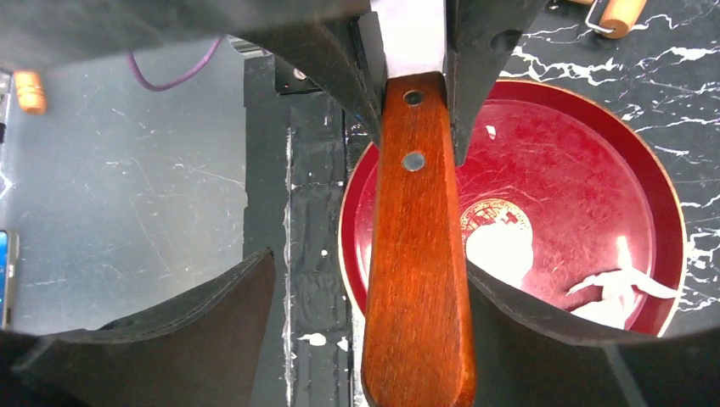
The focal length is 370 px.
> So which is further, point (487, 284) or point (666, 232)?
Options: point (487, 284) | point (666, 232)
point (666, 232)
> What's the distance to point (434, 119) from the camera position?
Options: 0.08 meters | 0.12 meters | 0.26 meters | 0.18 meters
0.12 meters
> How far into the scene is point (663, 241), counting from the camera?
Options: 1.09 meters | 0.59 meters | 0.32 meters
0.32 meters
